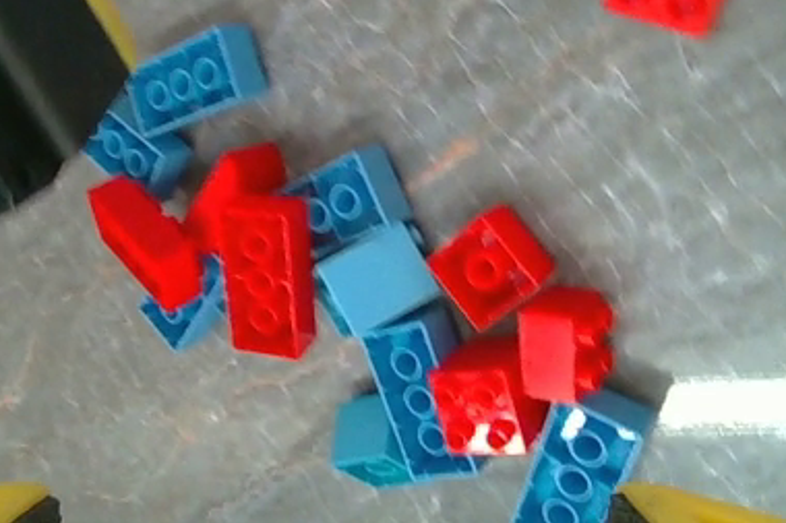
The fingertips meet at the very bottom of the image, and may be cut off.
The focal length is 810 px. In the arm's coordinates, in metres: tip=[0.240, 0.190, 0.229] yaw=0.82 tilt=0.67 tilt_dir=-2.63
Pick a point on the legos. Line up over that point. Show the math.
Legos: pixel (360, 304)
Where the gripper would land: (729, 183)
Offset right in the picture ≈ -0.116 m
Offset up in the picture ≈ -0.056 m
Picture right, in the arm's axes = (cos(yaw), sin(yaw)) = (cos(0.82), sin(0.82)) = (0.682, 0.731)
Picture up, in the arm's axes = (-sin(yaw), cos(yaw)) = (-0.731, 0.682)
Move = offset right * picture right + offset up * picture up = -0.116 * (0.682, 0.731) + (-0.056) * (-0.731, 0.682) = (-0.038, -0.123) m
Goal = tip + move = (0.240, 0.190) + (-0.038, -0.123) = (0.202, 0.067) m
Length of the move = sqrt((-0.038)^2 + (-0.123)^2) = 0.129 m
Lined up before the move (within 0.02 m)? 0.129 >= 0.02, so no
